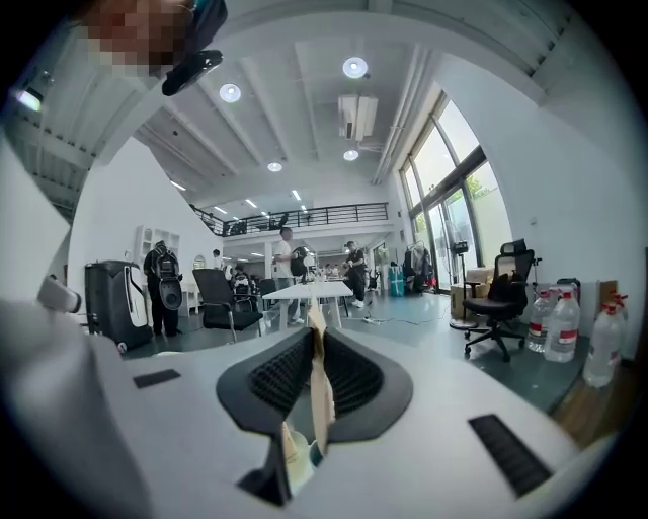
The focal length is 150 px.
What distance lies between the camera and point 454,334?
4.266 ft

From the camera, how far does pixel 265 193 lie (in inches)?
241.99

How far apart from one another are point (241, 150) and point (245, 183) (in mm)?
1522

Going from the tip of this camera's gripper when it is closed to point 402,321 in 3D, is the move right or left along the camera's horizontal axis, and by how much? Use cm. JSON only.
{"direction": "right", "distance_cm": 119.8}

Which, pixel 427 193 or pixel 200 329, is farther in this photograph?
pixel 427 193

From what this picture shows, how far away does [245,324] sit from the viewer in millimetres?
1218

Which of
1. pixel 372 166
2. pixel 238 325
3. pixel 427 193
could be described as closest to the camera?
pixel 238 325

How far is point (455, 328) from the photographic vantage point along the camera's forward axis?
141.0 cm

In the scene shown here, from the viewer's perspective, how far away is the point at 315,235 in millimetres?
5727

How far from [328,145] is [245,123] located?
3089 millimetres

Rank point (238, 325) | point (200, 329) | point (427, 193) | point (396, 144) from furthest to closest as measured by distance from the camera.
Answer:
point (396, 144) → point (427, 193) → point (200, 329) → point (238, 325)

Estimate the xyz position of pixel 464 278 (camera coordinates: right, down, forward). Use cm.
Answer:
(178.0, 29.1, 150.3)

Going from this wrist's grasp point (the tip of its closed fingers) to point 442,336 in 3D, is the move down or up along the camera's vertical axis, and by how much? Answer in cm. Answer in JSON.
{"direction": "down", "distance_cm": 86.1}

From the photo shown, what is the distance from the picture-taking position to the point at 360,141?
431.4cm

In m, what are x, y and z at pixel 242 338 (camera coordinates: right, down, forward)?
(-1.107, 1.141, 1.804)

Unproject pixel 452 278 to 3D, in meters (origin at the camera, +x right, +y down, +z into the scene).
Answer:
(2.833, 0.506, 2.738)

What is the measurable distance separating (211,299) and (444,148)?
476.0 centimetres

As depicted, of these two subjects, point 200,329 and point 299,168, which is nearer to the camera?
point 200,329

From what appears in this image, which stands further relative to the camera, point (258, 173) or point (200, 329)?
point (258, 173)

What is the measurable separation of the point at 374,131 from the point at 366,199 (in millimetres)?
2551

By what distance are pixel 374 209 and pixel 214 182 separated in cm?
772.1

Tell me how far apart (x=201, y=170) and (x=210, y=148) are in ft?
5.173

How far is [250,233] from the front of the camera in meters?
5.927

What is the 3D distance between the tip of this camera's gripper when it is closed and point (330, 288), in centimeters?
110.6

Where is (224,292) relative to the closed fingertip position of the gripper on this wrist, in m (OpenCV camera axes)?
(-1.082, 0.358, 1.381)

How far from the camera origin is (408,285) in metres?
3.943

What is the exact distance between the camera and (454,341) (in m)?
1.166
